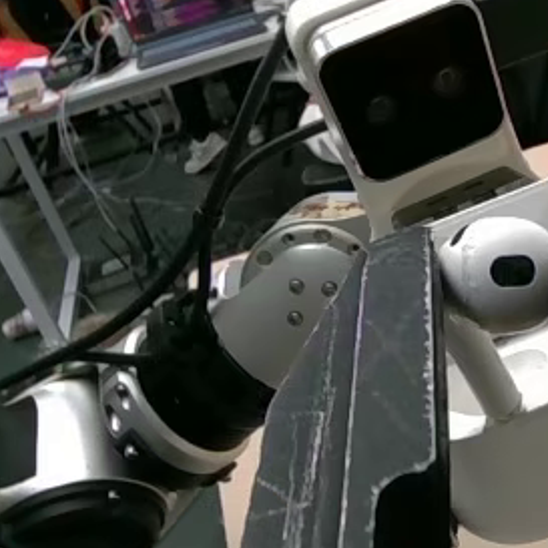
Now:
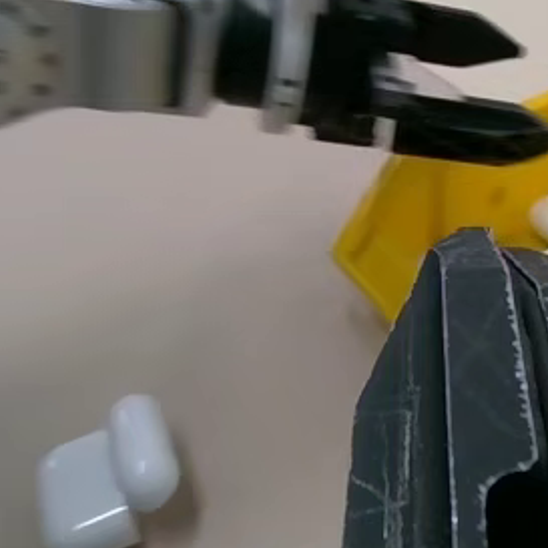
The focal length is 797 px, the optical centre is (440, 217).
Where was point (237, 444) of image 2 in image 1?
out of view
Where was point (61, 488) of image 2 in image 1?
out of view
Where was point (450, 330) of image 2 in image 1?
on the gripper
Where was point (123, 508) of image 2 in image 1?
out of view
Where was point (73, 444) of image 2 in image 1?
out of view
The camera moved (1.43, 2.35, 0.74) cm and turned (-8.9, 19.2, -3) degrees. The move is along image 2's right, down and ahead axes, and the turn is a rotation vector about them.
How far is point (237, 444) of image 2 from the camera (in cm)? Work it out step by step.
In image 1: out of view, so can't triangulate
Estimated depth ≈ 32.8 cm
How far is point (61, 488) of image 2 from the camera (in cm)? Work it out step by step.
In image 1: out of view, so can't triangulate
Estimated depth ≈ 30.1 cm
